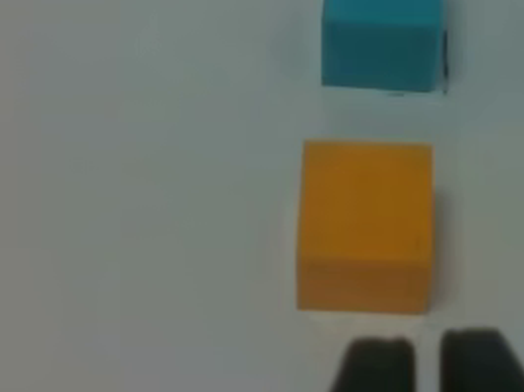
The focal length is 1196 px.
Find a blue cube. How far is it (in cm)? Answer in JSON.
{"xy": [383, 8], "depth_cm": 40.5}
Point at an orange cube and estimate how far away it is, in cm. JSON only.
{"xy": [367, 223], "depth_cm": 35.7}
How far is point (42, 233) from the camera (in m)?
0.392
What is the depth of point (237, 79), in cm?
43.2
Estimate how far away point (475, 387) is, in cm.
10.3
